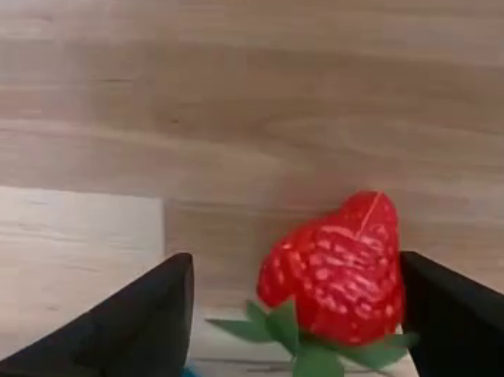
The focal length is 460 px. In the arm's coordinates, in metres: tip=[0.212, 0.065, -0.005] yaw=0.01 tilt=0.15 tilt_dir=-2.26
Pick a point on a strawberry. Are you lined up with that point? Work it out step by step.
Strawberry: at (333, 277)
Going straight down, the gripper lands at: (301, 270)
Error right in the image ≈ 0.007 m
Error up in the image ≈ 0.008 m
Image right, in the arm's axes = (cos(yaw), sin(yaw)) = (cos(0.01), sin(0.01)) = (1.000, 0.010)
Image up, in the arm's axes = (-sin(yaw), cos(yaw)) = (-0.010, 1.000)
Move = error right × image right + error up × image up = 0.007 × (1.000, 0.010) + 0.008 × (-0.010, 1.000) = (0.007, 0.008) m
New position = tip + move = (0.212, 0.065) + (0.007, 0.008) = (0.219, 0.073) m
Distance to move = √(0.007² + 0.008²) = 0.011 m
Lined up (within 0.02 m)? 0.011 < 0.02, so yes
